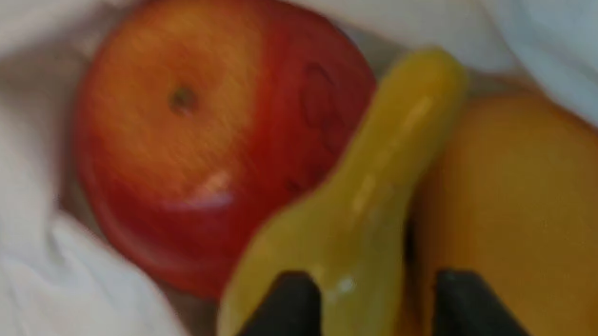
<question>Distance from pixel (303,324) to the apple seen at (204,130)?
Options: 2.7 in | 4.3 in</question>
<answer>4.3 in</answer>
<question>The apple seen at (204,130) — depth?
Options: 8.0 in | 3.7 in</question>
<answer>8.0 in</answer>
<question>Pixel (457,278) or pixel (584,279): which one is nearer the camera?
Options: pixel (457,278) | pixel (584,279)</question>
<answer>pixel (457,278)</answer>
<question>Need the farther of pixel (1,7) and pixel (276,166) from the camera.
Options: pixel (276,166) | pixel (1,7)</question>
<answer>pixel (1,7)</answer>
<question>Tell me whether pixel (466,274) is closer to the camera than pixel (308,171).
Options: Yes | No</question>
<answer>Yes</answer>
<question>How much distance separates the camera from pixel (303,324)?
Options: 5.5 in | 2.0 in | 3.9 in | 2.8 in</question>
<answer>3.9 in</answer>
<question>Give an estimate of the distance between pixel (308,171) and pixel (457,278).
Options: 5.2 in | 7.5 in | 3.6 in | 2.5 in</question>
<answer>3.6 in</answer>
